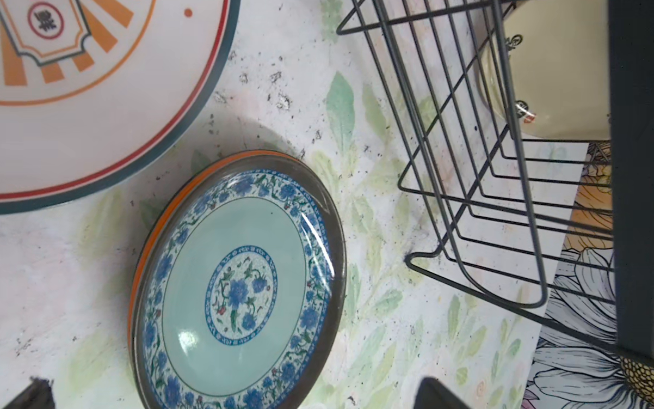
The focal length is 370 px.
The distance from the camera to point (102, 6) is 11.9 centimetres.
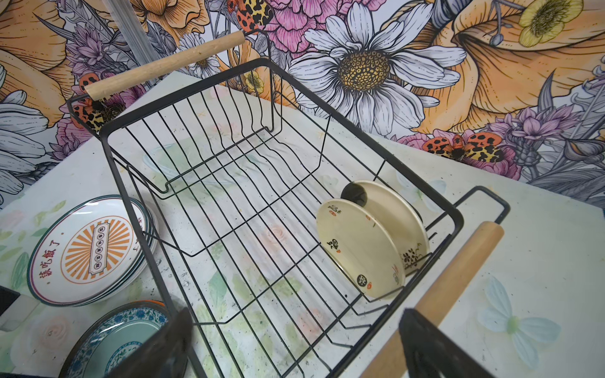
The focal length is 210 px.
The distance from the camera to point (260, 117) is 55.9 centimetres.
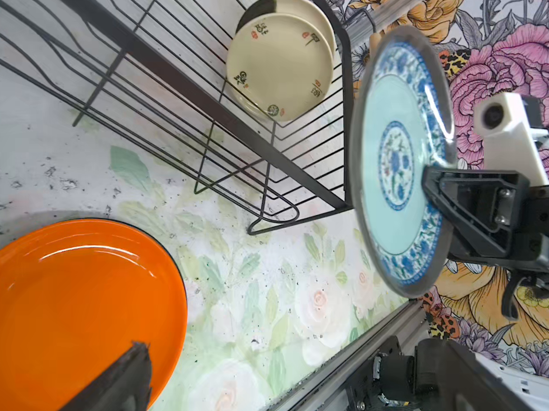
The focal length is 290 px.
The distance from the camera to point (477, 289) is 66.9 centimetres.
